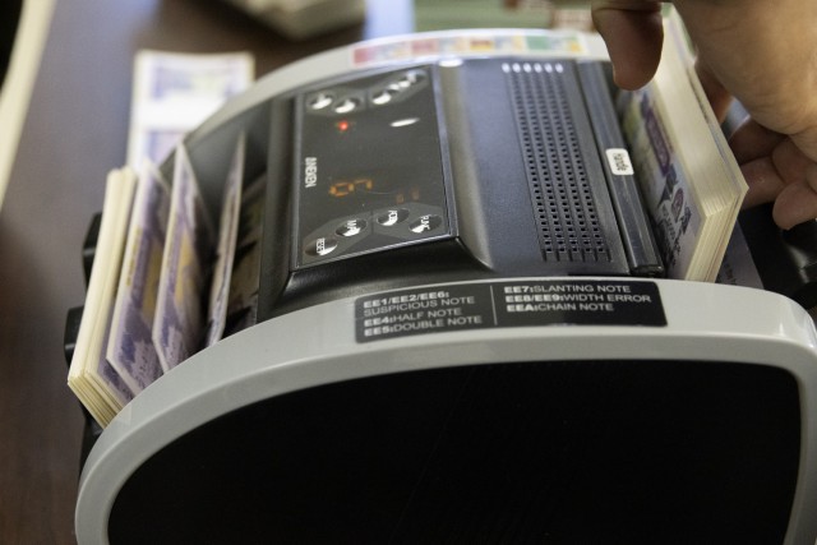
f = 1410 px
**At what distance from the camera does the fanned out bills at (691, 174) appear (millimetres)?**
I'd say 615 millimetres.

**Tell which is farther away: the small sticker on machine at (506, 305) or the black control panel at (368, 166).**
The black control panel is further away.

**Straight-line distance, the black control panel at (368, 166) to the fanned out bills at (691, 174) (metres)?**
0.148 metres

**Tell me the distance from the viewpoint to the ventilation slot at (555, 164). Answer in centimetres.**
It's about 65.5 centimetres away.

